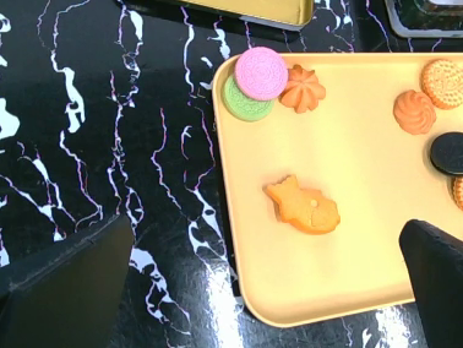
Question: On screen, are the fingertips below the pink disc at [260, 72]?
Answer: Yep.

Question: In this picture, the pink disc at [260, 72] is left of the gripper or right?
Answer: Left.

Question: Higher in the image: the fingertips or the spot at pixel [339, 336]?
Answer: The fingertips.

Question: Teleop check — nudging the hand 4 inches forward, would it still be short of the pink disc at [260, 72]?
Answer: Yep.

